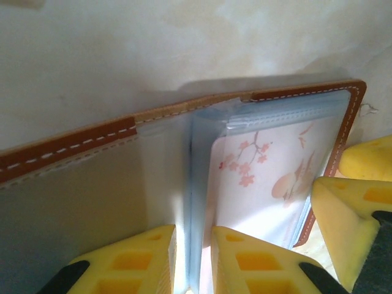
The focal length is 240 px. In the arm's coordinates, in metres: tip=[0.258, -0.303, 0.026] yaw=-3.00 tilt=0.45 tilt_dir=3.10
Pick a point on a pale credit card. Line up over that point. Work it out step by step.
Pale credit card: at (263, 178)
Going straight down, the gripper lands at: (194, 236)
Gap right in the image ≈ 0.026 m
Gap up in the image ≈ 0.022 m
Image right, in the arm's axes = (cos(yaw), sin(yaw)) = (cos(-3.00), sin(-3.00)) = (-0.990, -0.141)
Image up, in the arm's axes = (-sin(yaw), cos(yaw)) = (0.141, -0.990)
Move = gap right * image right + gap up * image up = 0.026 * (-0.990, -0.141) + 0.022 * (0.141, -0.990) = (-0.023, -0.025) m
Goal = tip + move = (0.258, -0.303) + (-0.023, -0.025) = (0.235, -0.328) m
Distance to move = sqrt((-0.023)^2 + (-0.025)^2) = 0.034 m
Already lined up (within 0.02 m)? 0.034 >= 0.02, so no
